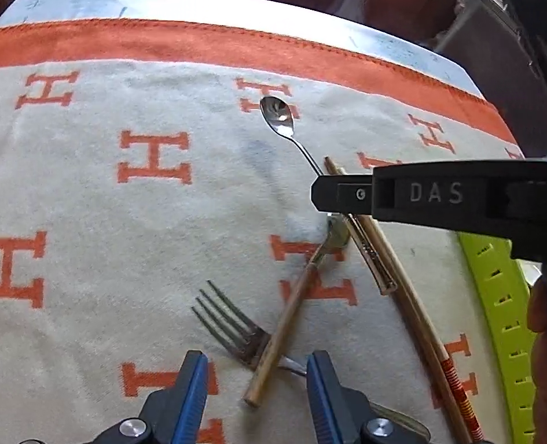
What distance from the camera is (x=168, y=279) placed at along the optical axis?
175 millimetres

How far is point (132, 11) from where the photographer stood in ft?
1.008

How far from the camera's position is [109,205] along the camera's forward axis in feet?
0.610

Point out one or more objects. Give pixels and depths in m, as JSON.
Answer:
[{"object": "long spoon", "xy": [279, 117], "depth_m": 0.262}, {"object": "fork", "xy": [232, 327], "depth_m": 0.172}]

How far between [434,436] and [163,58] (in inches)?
13.38

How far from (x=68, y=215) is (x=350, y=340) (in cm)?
17.3

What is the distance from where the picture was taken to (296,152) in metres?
0.249

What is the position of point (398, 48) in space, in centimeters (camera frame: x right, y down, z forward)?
(17.4, -24.6, 43.4)

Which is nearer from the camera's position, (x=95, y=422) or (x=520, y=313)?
(x=95, y=422)

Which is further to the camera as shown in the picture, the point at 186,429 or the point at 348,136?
the point at 348,136

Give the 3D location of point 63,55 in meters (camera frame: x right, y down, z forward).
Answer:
(-0.174, -0.149, 0.241)

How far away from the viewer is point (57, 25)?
259 mm

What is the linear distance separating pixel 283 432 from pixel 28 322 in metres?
0.138

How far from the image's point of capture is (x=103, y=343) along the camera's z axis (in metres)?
0.148

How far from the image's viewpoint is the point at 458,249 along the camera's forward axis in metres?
0.255

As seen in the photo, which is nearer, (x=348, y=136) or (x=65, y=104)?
(x=65, y=104)

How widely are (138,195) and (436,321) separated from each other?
20.4 centimetres

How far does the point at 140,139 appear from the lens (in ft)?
0.711
